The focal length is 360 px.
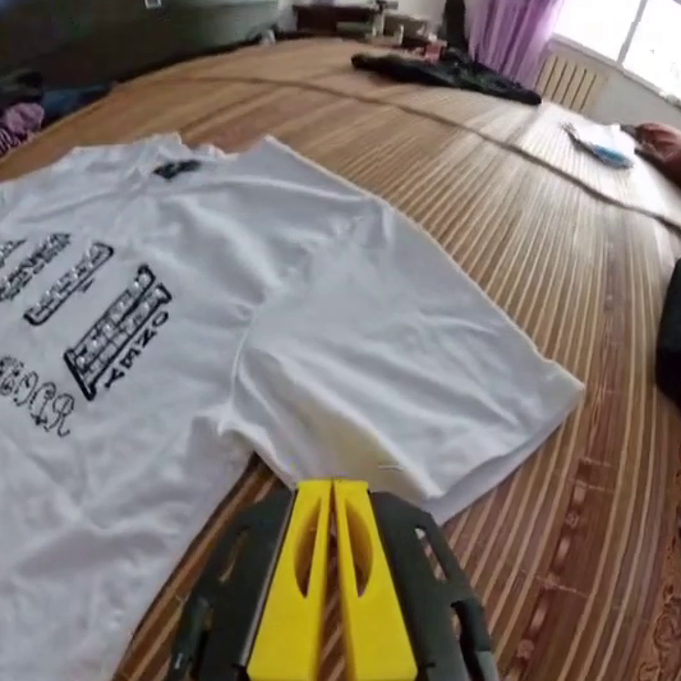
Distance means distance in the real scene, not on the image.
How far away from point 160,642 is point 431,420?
0.886 ft

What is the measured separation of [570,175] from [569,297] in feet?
1.628

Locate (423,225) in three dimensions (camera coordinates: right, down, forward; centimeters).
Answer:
(10.8, -15.6, 47.4)

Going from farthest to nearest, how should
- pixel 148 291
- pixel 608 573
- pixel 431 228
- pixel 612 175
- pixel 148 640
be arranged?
pixel 612 175, pixel 431 228, pixel 148 291, pixel 608 573, pixel 148 640

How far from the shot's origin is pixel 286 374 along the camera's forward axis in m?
0.294

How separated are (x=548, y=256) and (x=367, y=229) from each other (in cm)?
26.2

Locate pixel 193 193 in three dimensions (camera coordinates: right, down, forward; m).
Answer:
(-0.205, -0.221, 0.490)

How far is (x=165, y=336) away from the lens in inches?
13.32

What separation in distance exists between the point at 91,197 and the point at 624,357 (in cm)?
81.0

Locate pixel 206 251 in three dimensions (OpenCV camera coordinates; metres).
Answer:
(-0.156, -0.112, 0.416)

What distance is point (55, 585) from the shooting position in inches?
7.00

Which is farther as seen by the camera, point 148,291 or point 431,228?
point 431,228

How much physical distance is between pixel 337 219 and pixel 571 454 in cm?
36.8

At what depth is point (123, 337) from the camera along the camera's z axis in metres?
0.337

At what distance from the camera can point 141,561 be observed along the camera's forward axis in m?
0.200

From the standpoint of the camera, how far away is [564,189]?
648mm

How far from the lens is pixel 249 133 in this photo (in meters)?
0.662

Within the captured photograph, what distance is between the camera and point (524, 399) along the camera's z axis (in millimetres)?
308

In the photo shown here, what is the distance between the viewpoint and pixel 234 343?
324mm

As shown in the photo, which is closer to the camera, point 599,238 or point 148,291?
point 148,291

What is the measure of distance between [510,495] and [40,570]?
394mm

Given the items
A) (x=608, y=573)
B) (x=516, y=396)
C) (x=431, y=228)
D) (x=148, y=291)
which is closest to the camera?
(x=608, y=573)
